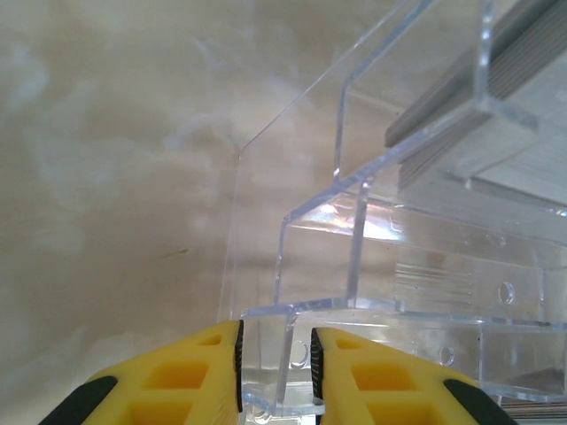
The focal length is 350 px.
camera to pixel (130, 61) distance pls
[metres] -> 0.118 m.
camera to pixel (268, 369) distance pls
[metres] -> 0.124 m.
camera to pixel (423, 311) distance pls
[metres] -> 0.155 m.
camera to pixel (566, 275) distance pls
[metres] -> 0.197 m.
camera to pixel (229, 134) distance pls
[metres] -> 0.129 m.
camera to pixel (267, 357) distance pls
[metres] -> 0.124 m.
